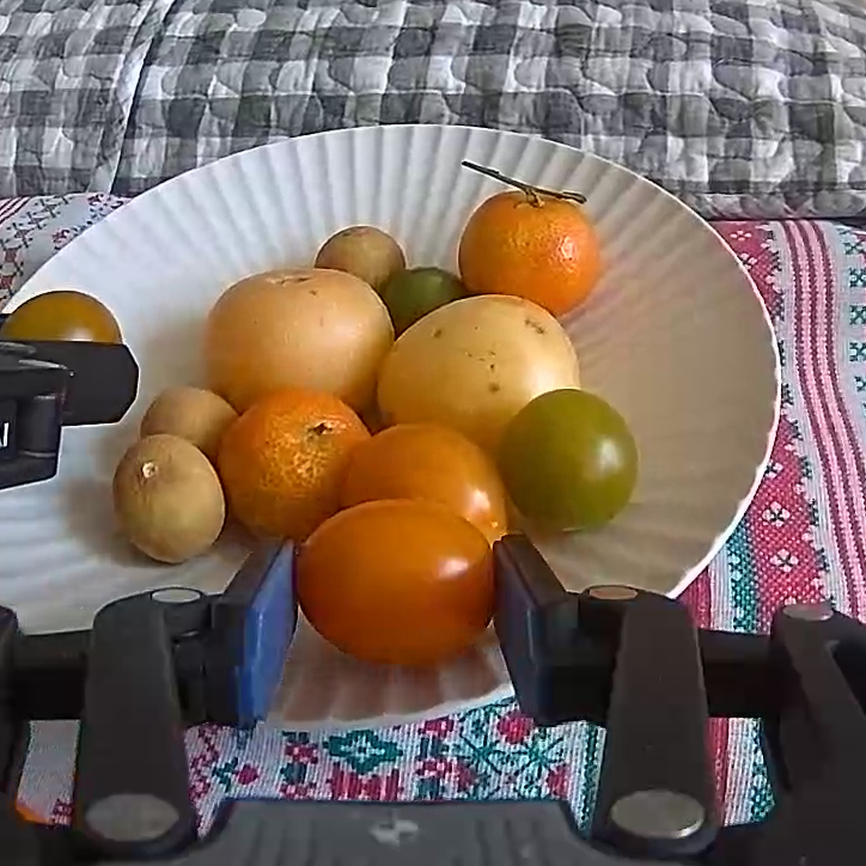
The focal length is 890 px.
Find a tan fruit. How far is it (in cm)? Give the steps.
Position in the image: (170, 506)
Edge pixels: (147, 437), (187, 557)
Size in pixels = sqrt((187 - 147)^2 + (557 - 437)^2) = 126 px
True size ≈ 2.8 cm
Distance from the camera = focal length * true size / size in pixels = 890 * 2.8 / 126 = 19.8 cm
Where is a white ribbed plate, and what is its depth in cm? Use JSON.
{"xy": [675, 333], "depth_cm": 22.3}
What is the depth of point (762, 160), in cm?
28.1
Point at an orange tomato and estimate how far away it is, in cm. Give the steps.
Position in the image: (396, 575)
Edge pixels: (394, 500), (394, 664)
Size in pixels = 664 - 500 = 164 px
True size ≈ 2.5 cm
Distance from the camera = focal length * true size / size in pixels = 890 * 2.5 / 164 = 13.6 cm
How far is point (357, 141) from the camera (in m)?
0.298
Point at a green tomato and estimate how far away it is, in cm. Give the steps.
Position in the image: (568, 457)
Edge pixels: (536, 397), (600, 525)
Size in pixels = sqrt((600 - 536)^2 + (525 - 397)^2) = 143 px
True size ≈ 3.0 cm
Distance from the camera = focal length * true size / size in pixels = 890 * 3.0 / 143 = 18.7 cm
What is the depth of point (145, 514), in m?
0.191
